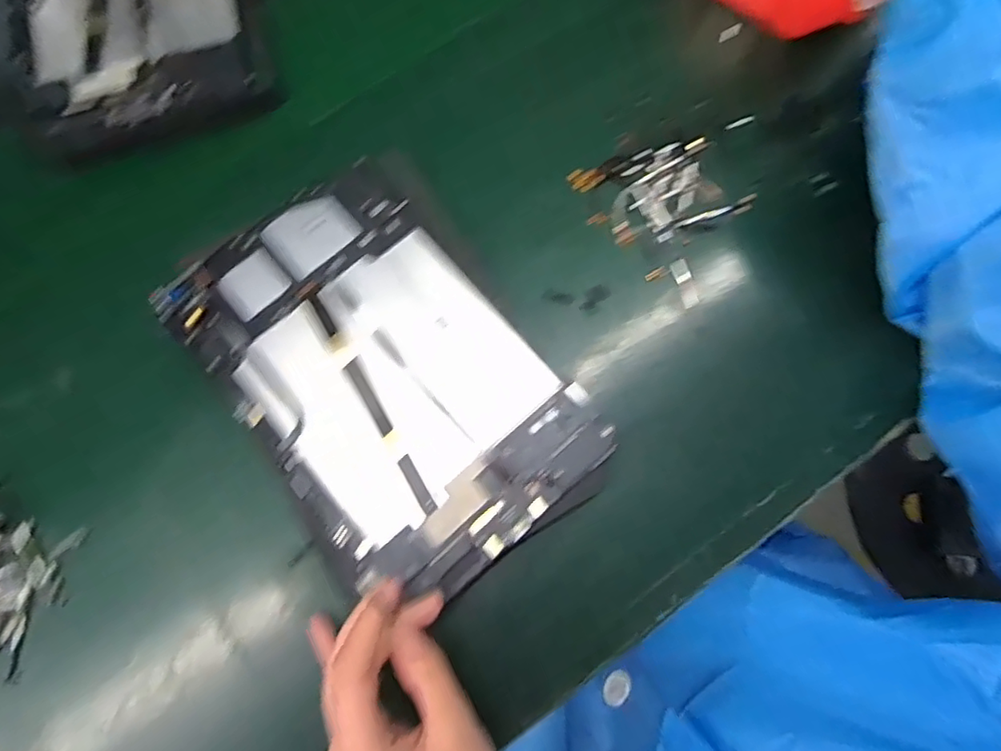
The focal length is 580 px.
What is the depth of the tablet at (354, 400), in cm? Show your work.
Edges: (260, 219), (513, 548)
Actual size: about 23.7 cm
Size in pixels = sqrt((513 - 260)^2 + (548 - 219)^2) = 415 px
Distance = focal length * actual size / size in pixels = 580 * 23.7 / 415 = 33.1 cm
